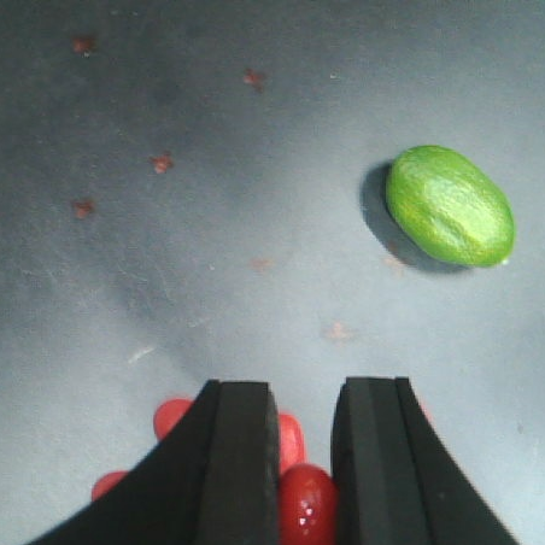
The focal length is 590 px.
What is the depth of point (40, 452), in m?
0.302
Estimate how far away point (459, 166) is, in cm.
31.8
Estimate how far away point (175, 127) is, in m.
0.335
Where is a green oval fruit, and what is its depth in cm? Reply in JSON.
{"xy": [447, 205], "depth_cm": 31.4}
